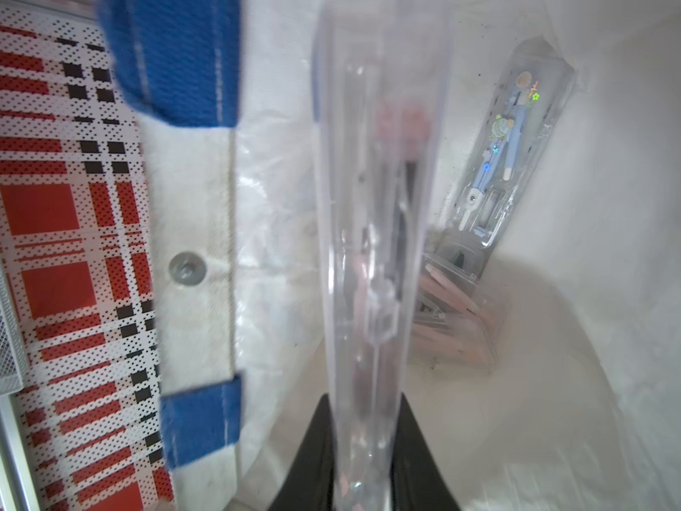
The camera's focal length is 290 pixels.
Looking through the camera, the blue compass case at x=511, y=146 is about 8.8 inches away.
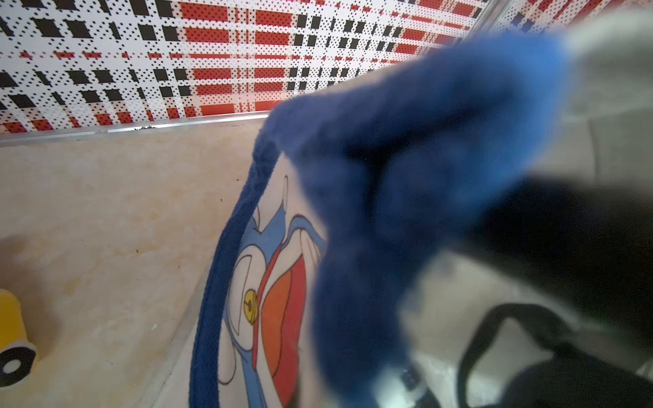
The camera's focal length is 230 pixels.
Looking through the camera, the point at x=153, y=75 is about 16.3 inches away.
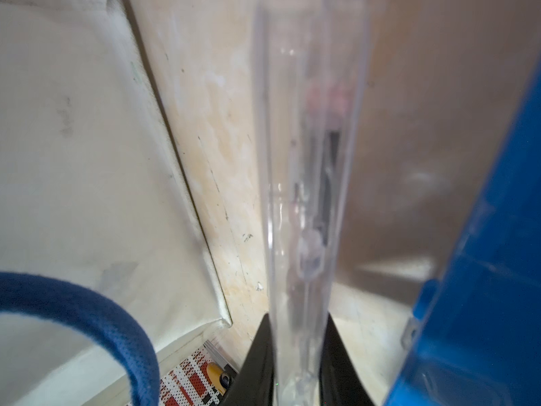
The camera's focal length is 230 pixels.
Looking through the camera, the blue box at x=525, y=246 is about 1.7 inches away.
